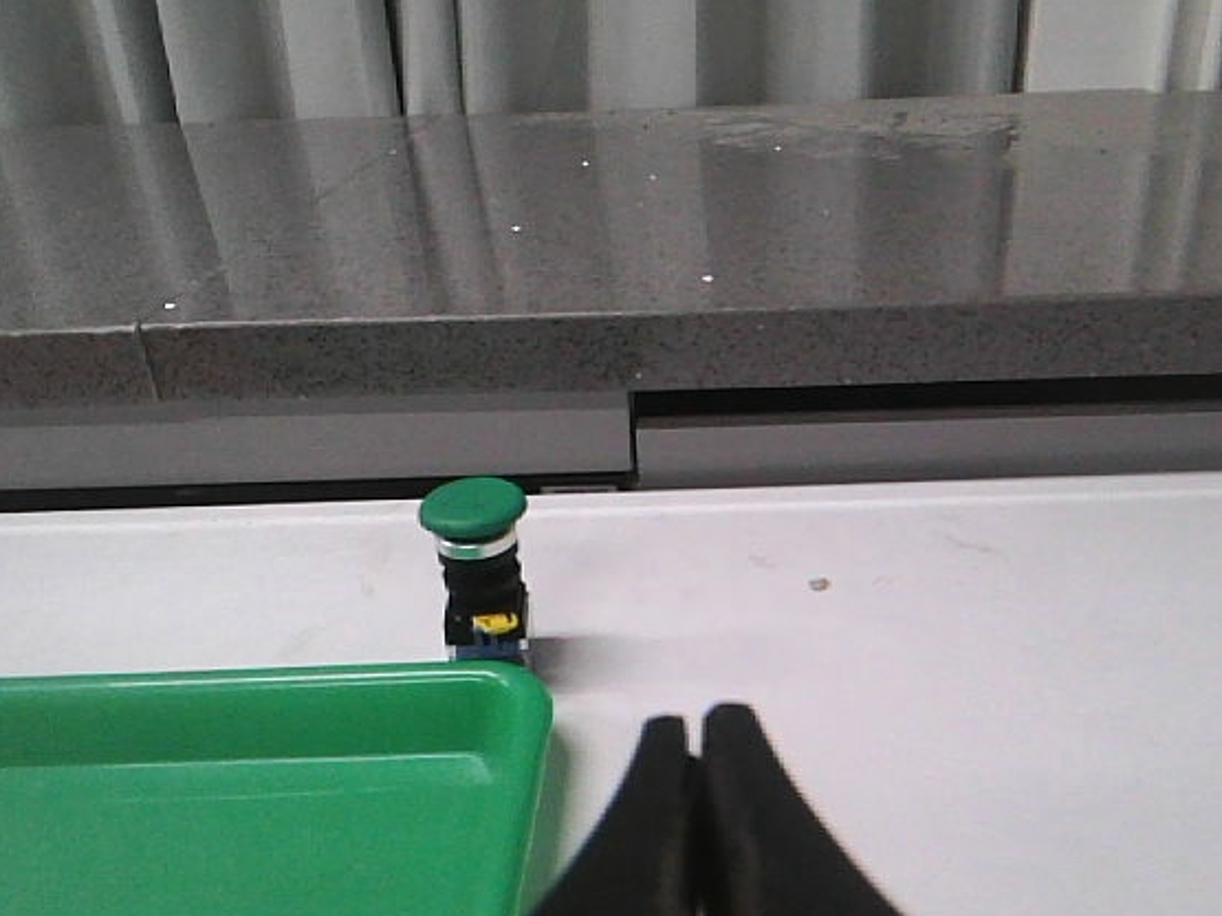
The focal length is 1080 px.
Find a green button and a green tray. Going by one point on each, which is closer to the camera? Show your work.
Green button: at (472, 509), depth ≈ 38.9 cm
Green tray: at (271, 857), depth ≈ 34.9 cm
Comparison: 34.9 < 38.9
Answer: green tray
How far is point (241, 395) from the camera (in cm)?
52.9
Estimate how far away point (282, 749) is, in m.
0.388
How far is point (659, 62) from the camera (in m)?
1.100
